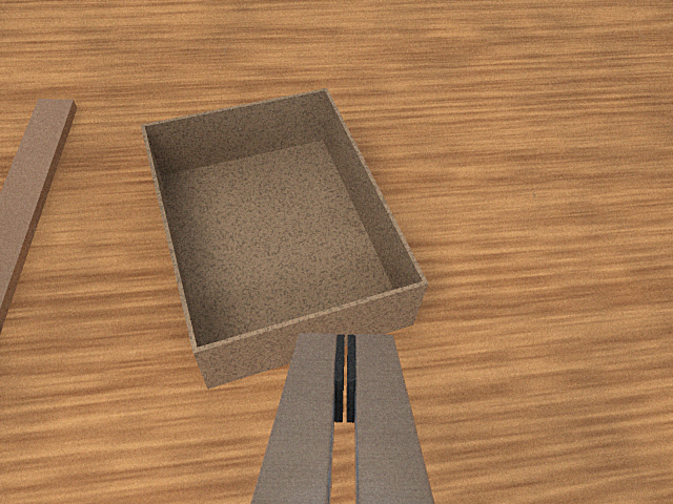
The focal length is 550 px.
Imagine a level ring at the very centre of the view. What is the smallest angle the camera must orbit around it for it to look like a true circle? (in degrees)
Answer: 34
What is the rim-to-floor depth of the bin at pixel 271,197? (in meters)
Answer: 0.045
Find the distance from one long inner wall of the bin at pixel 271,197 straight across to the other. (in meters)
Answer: 0.116
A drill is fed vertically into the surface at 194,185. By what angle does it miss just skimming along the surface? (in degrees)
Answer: 90
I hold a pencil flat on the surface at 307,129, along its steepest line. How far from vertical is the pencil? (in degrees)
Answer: 0
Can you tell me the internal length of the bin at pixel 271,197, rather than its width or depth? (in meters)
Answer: 0.154
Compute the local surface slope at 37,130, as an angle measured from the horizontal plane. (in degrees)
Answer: 0
